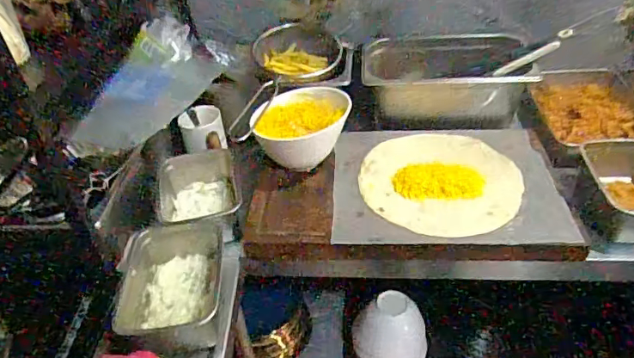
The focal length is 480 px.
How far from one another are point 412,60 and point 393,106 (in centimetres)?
10.9

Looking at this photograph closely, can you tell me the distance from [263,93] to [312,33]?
8.86 inches

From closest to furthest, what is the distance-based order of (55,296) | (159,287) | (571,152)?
1. (55,296)
2. (159,287)
3. (571,152)

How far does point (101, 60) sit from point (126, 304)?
39.6 centimetres

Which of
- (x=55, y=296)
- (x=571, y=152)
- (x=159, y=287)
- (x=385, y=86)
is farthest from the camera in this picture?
(x=385, y=86)

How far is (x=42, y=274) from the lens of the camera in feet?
1.958

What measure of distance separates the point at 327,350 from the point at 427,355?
251 millimetres

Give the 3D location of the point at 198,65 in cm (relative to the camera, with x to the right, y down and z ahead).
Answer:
(-24.4, -23.3, 99.0)

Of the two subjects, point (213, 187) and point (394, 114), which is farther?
point (394, 114)

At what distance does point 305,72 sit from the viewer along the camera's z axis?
0.953 metres

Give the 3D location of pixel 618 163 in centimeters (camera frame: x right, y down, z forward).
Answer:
(53.6, -2.8, 85.0)

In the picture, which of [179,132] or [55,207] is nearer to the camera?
[55,207]

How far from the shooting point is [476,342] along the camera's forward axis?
3.814ft

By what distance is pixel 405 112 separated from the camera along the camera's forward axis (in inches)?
38.47

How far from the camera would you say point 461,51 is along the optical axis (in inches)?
39.55

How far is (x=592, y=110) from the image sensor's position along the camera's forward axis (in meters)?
0.984

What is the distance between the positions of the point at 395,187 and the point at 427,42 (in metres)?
0.376

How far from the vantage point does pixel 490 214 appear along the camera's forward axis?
747 millimetres

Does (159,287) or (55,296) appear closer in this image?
(55,296)

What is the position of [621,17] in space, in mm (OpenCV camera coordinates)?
(627, -332, 986)

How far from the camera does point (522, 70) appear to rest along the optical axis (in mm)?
913

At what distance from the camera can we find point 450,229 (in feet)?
2.375

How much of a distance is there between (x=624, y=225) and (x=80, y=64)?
36.04 inches
